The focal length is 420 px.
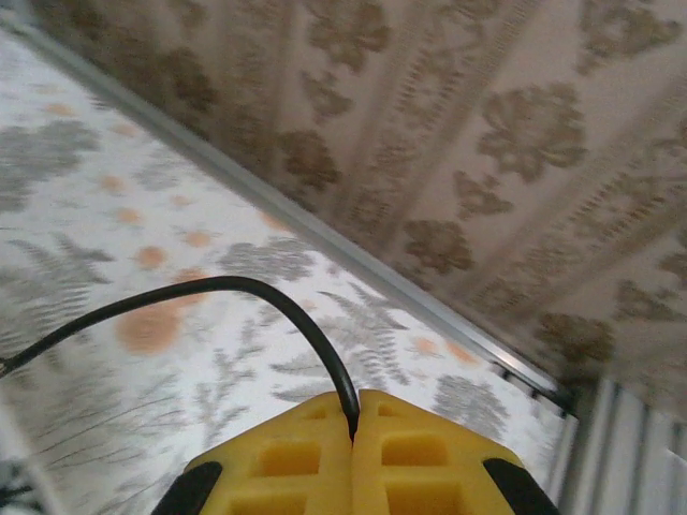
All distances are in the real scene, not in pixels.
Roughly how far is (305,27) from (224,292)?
0.655 feet

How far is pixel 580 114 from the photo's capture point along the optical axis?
23.2 cm

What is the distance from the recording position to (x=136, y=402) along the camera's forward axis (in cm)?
26.8

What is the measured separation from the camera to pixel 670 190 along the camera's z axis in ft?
0.767

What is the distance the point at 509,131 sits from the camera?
261mm

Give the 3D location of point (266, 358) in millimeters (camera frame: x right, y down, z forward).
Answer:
(-58, 74, 303)

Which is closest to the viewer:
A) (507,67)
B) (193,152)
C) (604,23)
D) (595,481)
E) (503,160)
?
(604,23)

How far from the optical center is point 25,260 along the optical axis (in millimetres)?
296

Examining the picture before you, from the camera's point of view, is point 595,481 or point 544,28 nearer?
point 544,28

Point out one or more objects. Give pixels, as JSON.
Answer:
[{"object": "thin black cable", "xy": [216, 288]}]

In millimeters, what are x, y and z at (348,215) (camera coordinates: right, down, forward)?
(2, -40, 403)

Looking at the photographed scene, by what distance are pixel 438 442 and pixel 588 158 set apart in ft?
0.769

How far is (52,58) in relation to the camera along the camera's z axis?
0.403 meters

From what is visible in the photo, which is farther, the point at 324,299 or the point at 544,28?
the point at 324,299

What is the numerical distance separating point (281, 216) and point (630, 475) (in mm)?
353

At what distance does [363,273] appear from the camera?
36.8 centimetres

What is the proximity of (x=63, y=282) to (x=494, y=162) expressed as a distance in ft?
1.022

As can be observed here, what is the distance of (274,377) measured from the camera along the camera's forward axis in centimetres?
29.8
